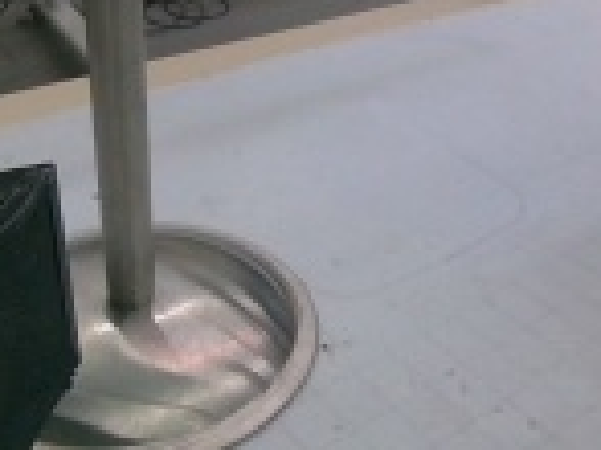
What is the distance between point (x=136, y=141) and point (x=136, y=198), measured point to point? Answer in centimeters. 2.5 cm
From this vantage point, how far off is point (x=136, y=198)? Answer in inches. 13.4 in
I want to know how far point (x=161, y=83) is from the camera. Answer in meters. 0.570 m
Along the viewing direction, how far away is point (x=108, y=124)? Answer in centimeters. 32.0 cm
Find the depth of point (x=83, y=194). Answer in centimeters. 46.5 cm
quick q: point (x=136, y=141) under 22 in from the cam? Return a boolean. true
